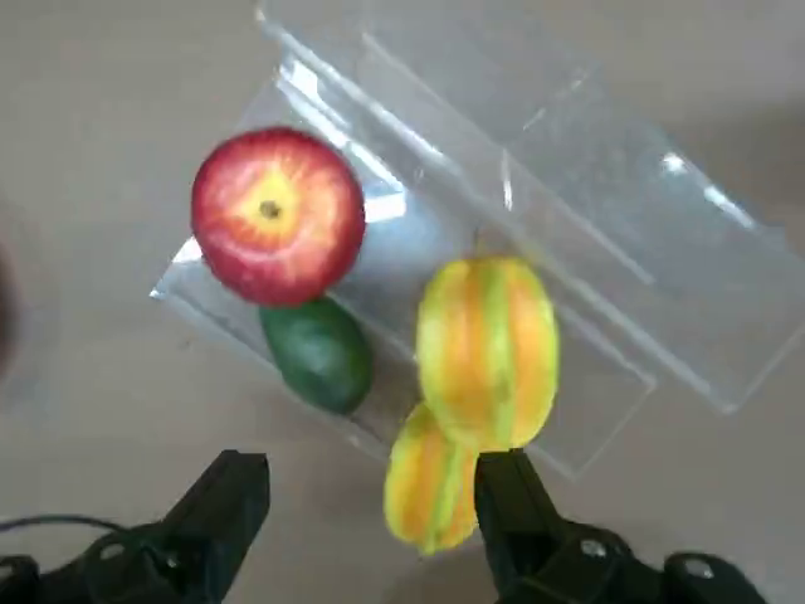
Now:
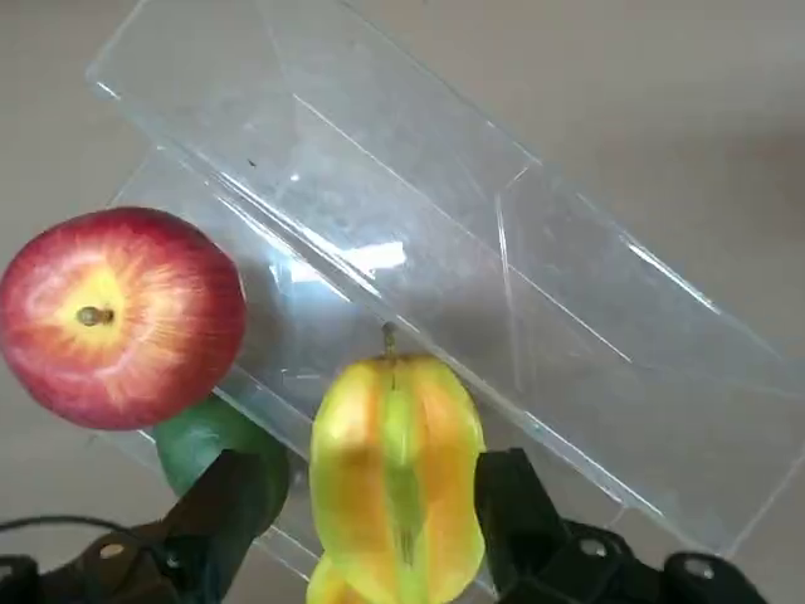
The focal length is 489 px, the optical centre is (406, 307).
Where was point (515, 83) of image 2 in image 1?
[567, 12]
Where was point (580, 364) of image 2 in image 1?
[613, 271]
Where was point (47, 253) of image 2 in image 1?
[232, 158]
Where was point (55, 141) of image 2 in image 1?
[149, 68]
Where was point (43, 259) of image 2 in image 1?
[230, 163]
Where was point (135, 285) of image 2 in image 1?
[301, 186]
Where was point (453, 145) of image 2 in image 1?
[509, 71]
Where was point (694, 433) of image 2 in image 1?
[708, 331]
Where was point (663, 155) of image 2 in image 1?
[698, 81]
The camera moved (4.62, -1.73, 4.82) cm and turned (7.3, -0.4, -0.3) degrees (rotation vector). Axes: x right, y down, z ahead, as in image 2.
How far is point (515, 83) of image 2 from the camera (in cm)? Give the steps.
Match in image 1: (567, 12)
Lens distortion: small
Corrected for the turn = (567, 12) rotated by (-7.3, 0.4, 0.3) degrees = (562, 92)
Shift in x = 562 − 515 = 47 px
Pixels from centre = 562 − 406 = 156 px
Depth = (focal length × move right − pixels from centre × move ahead) ÷ shift = (489 × 4.62 − 156 × 4.82) ÷ 47 = (2259.18 − 751.92) ÷ 47 = 1507.26 ÷ 47 = 32.1 cm
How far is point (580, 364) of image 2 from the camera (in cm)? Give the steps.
Match in image 1: (613, 271)
Lens distortion: small
Corrected for the turn = (613, 271) rotated by (-7.3, 0.4, 0.3) degrees = (617, 334)
Shift in x = 617 − 580 = 37 px
Pixels from centre = 617 − 406 = 211 px
Depth = (focal length × move right − pixels from centre × move ahead) ÷ shift = (489 × 4.62 − 211 × 4.82) ÷ 37 = (2259.18 − 1017.02) ÷ 37 = 1242.16 ÷ 37 = 33.6 cm
